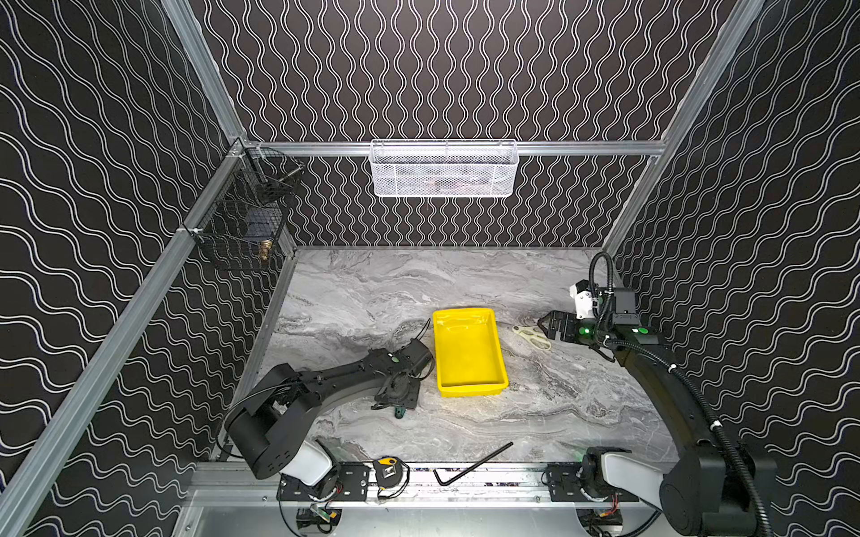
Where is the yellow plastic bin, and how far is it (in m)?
(470, 357), 0.940 m
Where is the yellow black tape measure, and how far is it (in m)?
(388, 469), 0.750 m
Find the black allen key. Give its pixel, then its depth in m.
(480, 462), 0.782 m
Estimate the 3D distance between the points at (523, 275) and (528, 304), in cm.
12.3
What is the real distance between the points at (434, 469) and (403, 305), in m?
0.479
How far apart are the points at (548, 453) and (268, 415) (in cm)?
64.8
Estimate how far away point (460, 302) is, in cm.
108.0
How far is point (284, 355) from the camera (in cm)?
97.8
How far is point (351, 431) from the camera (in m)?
0.836
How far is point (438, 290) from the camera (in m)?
1.114
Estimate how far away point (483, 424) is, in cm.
84.7
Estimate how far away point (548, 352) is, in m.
0.970
